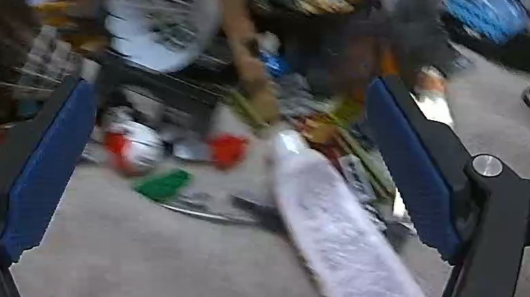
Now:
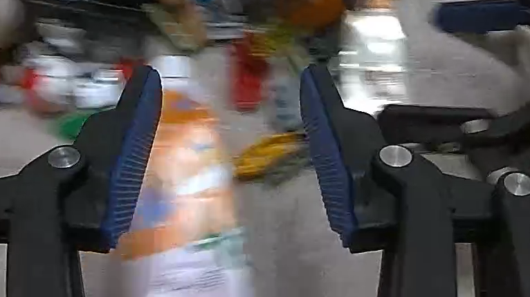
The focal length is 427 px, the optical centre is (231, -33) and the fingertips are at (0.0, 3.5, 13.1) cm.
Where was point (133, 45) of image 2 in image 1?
[204, 114]
